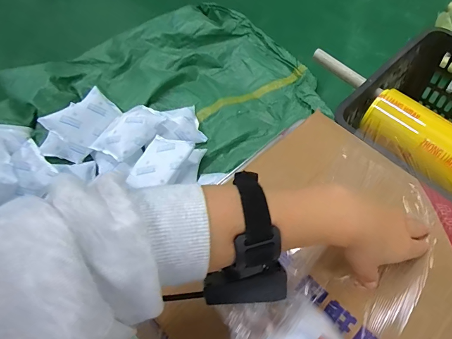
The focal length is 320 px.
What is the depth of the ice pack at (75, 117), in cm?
72.6
